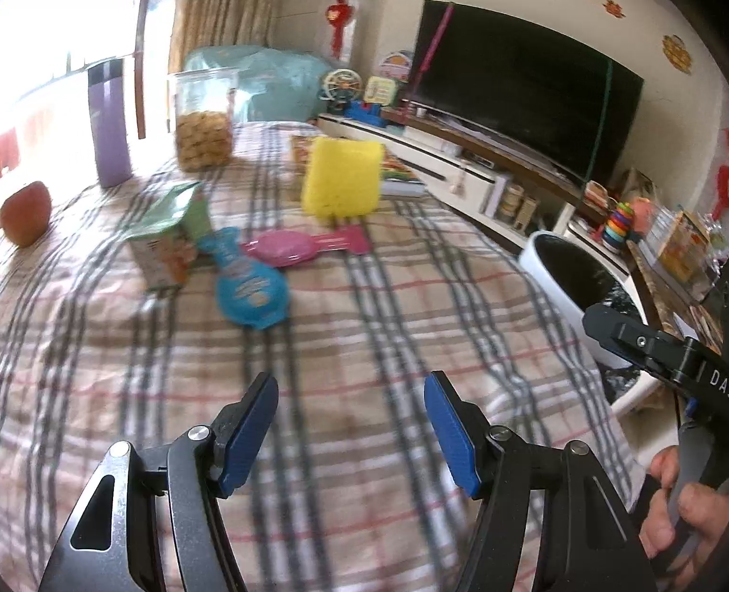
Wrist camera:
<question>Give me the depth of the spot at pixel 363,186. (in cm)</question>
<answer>Around 26.0 cm.</answer>
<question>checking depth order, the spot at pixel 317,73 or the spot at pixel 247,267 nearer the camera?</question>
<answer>The spot at pixel 247,267 is nearer the lens.</answer>
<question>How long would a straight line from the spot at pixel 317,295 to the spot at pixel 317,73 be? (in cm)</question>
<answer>Around 191.1 cm, point to point.</answer>
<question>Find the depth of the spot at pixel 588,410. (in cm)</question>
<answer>16.4 cm.</answer>
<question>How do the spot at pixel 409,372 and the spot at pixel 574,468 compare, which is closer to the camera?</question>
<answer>The spot at pixel 574,468.</answer>
